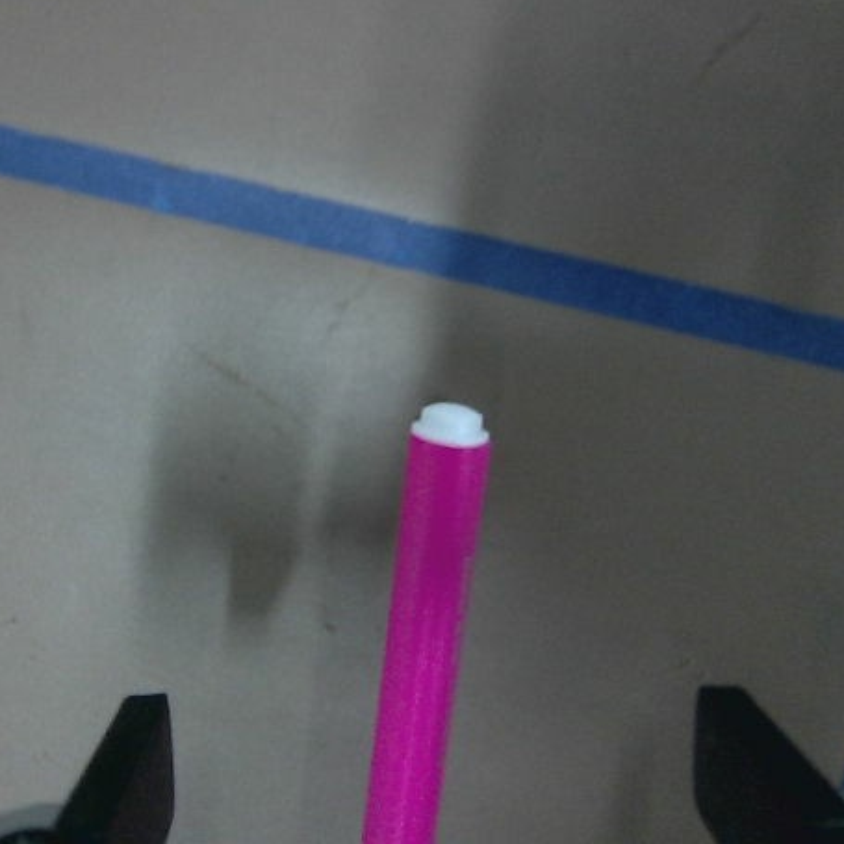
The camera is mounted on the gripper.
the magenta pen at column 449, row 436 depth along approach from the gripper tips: 0.4 inches.
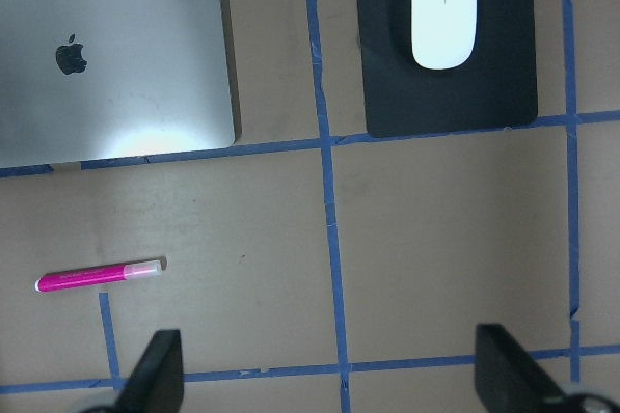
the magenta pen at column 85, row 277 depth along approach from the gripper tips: 13.2 inches.
